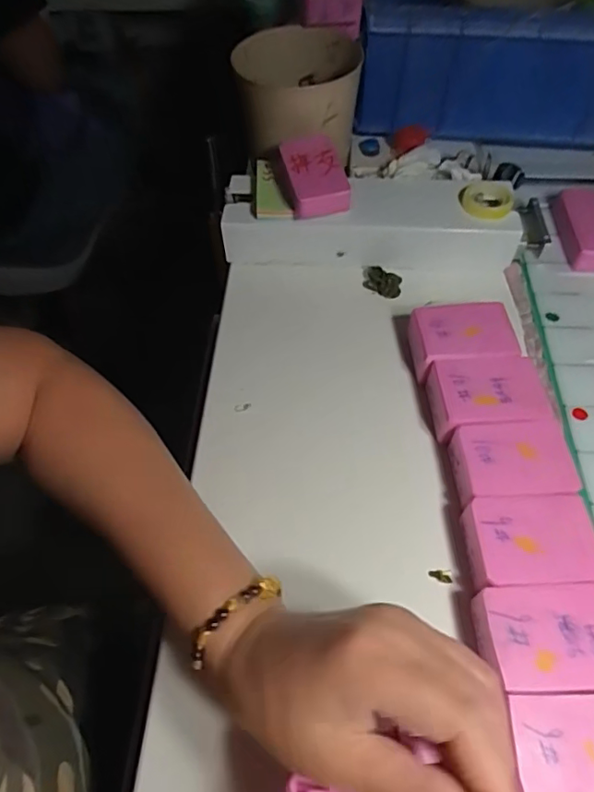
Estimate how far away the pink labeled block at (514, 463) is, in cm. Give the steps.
Opposite edges: (451, 467), (570, 453)
Actual span ≈ 7.9 cm
Span in pixels = √((570 - 451)² + (467 - 453)²) = 120 px
Focal length ≈ 540 px
Depth = focal length × actual span / span in pixels = 540 × 7.9 / 120 = 35.5 cm
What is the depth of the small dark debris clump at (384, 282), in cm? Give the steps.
Opposite edges: (362, 273), (401, 291)
Actual span ≈ 3.7 cm
Span in pixels = √((401 - 362)² + (291 - 273)²) = 43 px
Depth = focal length × actual span / span in pixels = 540 × 3.7 / 43 = 46.5 cm
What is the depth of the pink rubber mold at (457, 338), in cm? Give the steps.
Opposite edges: (409, 350), (509, 319)
Actual span ≈ 8.0 cm
Span in pixels = √((509 - 409)² + (350 - 319)²) = 105 px
Depth = focal length × actual span / span in pixels = 540 × 8.0 / 105 = 41.1 cm
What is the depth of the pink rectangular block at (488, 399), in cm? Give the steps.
Opposite edges: (429, 407), (541, 380)
Actual span ≈ 8.3 cm
Span in pixels = √((541 - 429)² + (407 - 380)²) = 115 px
Depth = focal length × actual span / span in pixels = 540 × 8.3 / 115 = 39.0 cm
